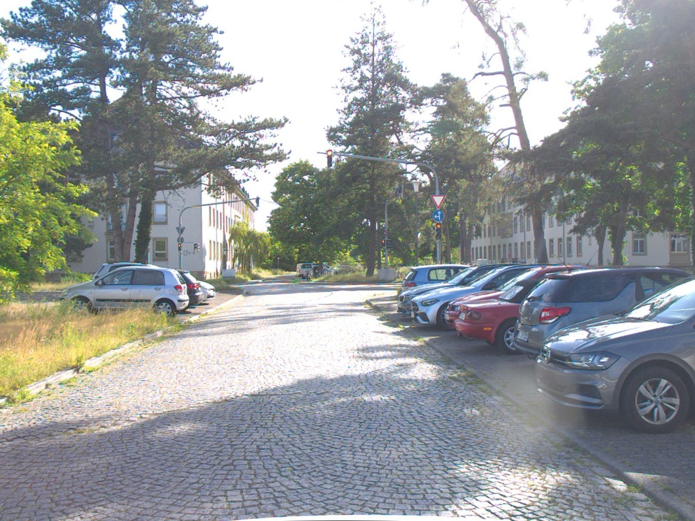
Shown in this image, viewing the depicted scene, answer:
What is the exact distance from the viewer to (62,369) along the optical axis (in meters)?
10.5

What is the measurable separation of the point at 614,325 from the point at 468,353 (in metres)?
5.36

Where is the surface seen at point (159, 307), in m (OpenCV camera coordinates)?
(-4.98, 1.18, 18.55)

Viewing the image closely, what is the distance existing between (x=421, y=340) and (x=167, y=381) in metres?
6.82

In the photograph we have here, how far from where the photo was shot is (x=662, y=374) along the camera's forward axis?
6.57 metres

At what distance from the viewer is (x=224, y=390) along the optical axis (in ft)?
28.5

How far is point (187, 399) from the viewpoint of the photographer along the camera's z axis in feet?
26.9

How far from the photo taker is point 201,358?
11.9 m

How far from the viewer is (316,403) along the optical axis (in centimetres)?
786

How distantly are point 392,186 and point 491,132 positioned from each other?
2122 cm

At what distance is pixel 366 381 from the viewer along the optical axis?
9.36 metres

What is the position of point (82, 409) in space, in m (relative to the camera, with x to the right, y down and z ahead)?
(-2.98, 1.60, 7.86)

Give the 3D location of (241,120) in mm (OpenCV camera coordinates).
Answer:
(-6276, -7947, 41465)

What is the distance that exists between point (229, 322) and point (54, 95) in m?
22.9

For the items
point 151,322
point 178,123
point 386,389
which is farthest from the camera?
point 178,123

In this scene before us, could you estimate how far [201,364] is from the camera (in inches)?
436

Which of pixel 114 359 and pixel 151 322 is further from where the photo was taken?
pixel 151 322

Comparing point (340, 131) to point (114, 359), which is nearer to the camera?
point (114, 359)

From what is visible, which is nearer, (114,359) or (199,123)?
(114,359)

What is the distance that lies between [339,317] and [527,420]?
13745 millimetres

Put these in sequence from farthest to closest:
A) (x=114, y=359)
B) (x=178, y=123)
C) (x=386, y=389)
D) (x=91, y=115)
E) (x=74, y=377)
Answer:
(x=178, y=123), (x=91, y=115), (x=114, y=359), (x=74, y=377), (x=386, y=389)

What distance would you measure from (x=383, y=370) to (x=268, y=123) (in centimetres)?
3329

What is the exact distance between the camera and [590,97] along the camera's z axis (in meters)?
24.8
